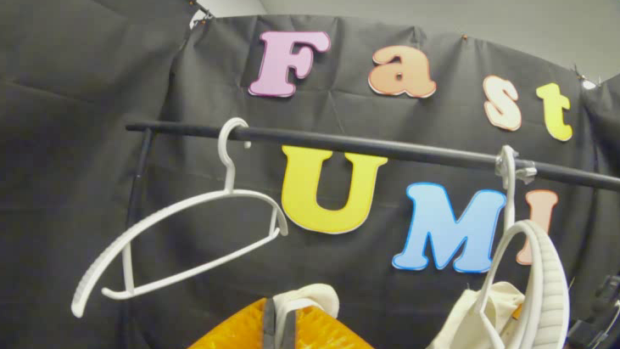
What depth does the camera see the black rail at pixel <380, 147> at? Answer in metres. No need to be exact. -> It's roughly 0.28 m from the lens.
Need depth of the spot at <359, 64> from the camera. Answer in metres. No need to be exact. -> The camera is 0.97 m from the spot at <359, 64>.
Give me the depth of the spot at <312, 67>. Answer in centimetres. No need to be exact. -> It's roughly 99 cm from the lens.
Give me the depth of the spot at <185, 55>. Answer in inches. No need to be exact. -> About 40 in from the camera.
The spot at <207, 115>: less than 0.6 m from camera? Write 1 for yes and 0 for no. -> 0
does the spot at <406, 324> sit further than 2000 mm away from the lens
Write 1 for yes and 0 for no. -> 0
